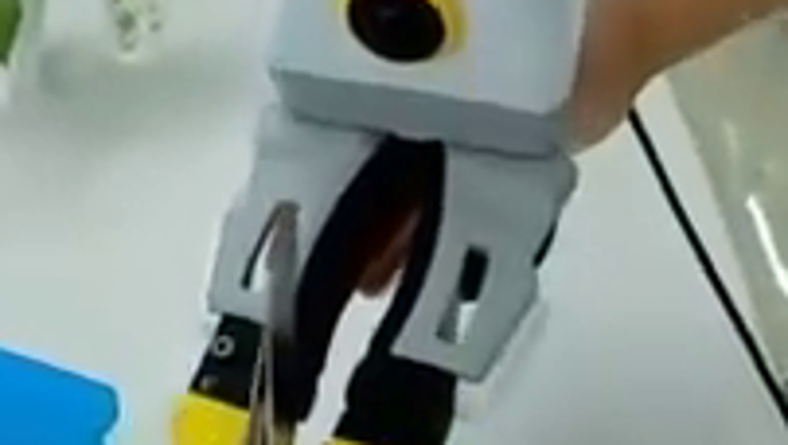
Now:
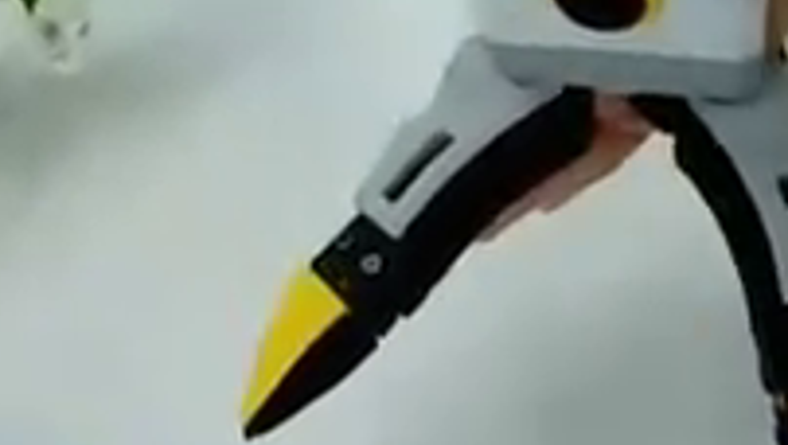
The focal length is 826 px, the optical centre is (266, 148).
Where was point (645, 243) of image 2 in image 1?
[631, 303]
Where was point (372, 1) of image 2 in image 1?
hidden
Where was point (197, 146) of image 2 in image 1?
[247, 151]
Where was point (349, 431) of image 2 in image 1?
hidden
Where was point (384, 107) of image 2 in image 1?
hidden
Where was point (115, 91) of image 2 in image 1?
[174, 89]
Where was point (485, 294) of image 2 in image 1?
hidden
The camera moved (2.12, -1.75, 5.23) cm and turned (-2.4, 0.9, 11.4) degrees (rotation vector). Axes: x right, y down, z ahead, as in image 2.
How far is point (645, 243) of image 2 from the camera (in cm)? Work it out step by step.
Match in image 1: (631, 303)
Lens distortion: too large to triangulate
Estimated depth: about 34.7 cm
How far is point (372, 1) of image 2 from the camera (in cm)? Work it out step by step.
Match in image 1: hidden, so can't triangulate
Estimated depth: about 82.6 cm
